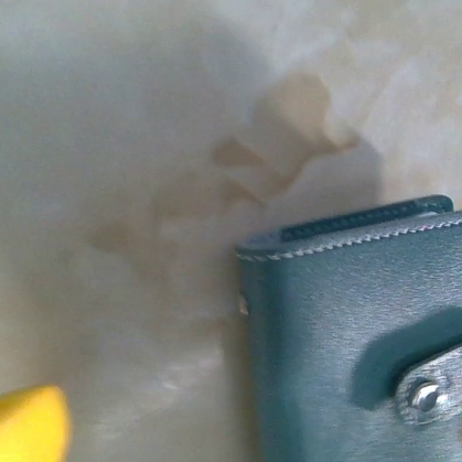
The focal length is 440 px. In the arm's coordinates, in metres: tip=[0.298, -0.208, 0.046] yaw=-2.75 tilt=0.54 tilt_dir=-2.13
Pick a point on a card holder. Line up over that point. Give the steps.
Card holder: pixel (376, 343)
Going straight down, the gripper lands at: (213, 359)
Gap right in the image ~ 0.040 m
Gap up in the image ~ 0.005 m
Image right, in the arm's axes = (cos(yaw), sin(yaw)) = (cos(-2.75), sin(-2.75)) = (-0.924, -0.382)
Image up, in the arm's axes = (-sin(yaw), cos(yaw)) = (0.382, -0.924)
Move = gap right * image right + gap up * image up = 0.040 * (-0.924, -0.382) + 0.005 * (0.382, -0.924) = (-0.035, -0.020) m
Target = tip + move = (0.298, -0.208) + (-0.035, -0.020) = (0.263, -0.228) m
Distance to move = sqrt((-0.035)**2 + (-0.020)**2) = 0.040 m
Lined up before the move (within 0.02 m)? 0.040 >= 0.02, so no
